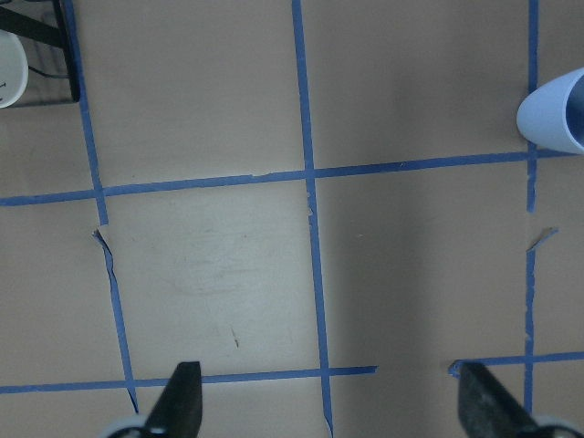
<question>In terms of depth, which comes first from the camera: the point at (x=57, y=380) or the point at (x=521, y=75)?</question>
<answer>the point at (x=521, y=75)</answer>
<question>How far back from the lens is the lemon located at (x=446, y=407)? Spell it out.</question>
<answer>lemon not visible</answer>
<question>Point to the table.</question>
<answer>(x=330, y=405)</answer>
